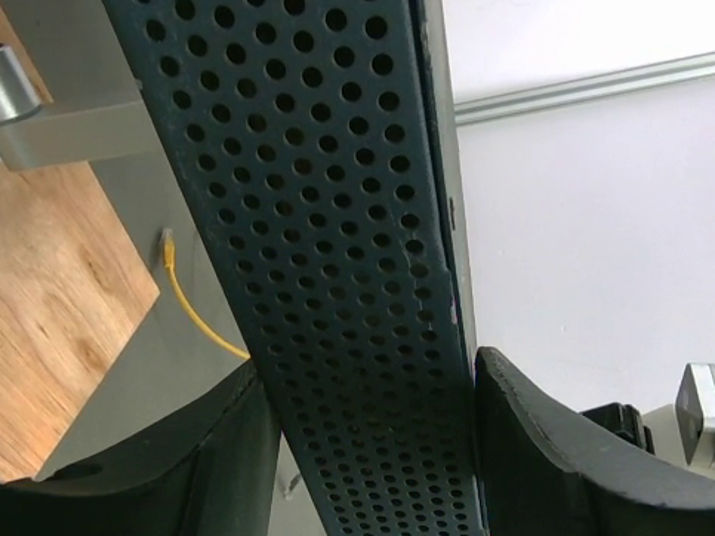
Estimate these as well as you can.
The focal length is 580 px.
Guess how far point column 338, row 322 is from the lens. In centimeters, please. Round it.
11 cm.
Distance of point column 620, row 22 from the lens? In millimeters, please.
854 mm.
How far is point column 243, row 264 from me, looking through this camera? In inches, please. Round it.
4 in.
